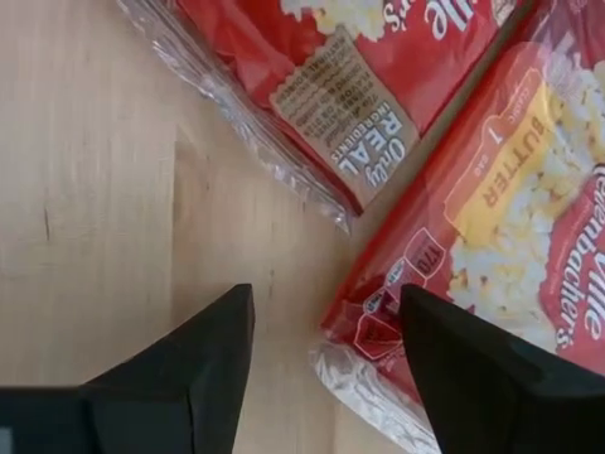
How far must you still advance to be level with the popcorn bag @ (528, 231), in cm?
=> Something like 2.1 cm.
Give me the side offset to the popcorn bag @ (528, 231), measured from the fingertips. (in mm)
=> Should be 62 mm to the right.
